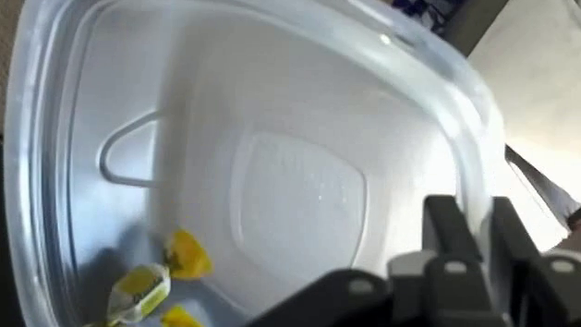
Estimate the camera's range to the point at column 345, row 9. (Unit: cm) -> 18.1 cm
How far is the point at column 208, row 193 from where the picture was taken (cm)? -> 23.3 cm
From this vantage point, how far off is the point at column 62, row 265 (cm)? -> 22.9 cm
